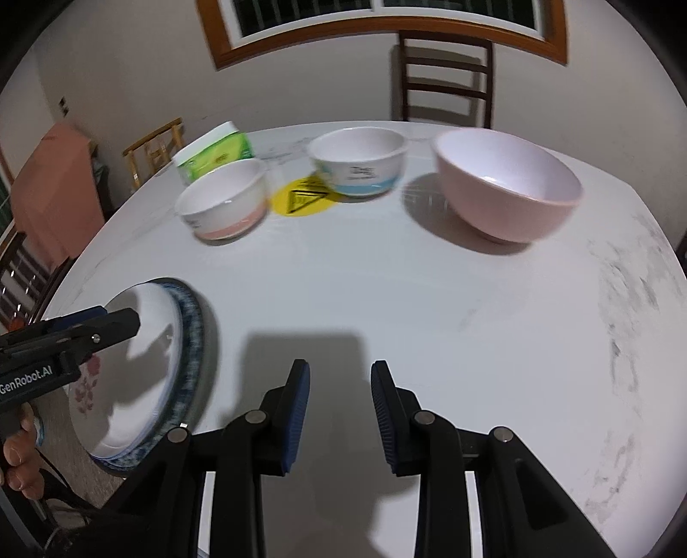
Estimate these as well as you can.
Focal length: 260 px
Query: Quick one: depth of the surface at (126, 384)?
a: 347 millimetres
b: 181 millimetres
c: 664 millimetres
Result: b
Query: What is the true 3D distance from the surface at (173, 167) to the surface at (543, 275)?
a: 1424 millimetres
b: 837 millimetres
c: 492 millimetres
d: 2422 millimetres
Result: b
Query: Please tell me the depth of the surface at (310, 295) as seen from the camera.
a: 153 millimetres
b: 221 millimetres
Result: b
